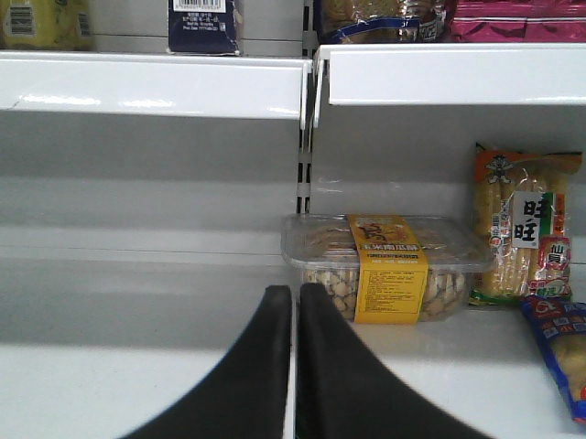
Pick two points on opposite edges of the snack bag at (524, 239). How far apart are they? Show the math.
True span ≈ 17.8 cm
Opposite edges: (523, 296), (528, 153)
Span in pixels = √((528 - 523)² + (296 - 153)²) = 143 px
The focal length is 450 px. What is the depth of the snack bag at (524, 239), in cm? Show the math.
Depth = focal length · true span / span in pixels = 450 · 17.8 / 143 = 56.0 cm
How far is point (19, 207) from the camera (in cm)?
65.6
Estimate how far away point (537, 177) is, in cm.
56.5
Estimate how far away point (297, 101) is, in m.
0.248
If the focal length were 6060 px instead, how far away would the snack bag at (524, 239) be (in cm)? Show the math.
Depth = focal length · true span / span in pixels = 6060 · 17.8 / 143 = 754.3 cm
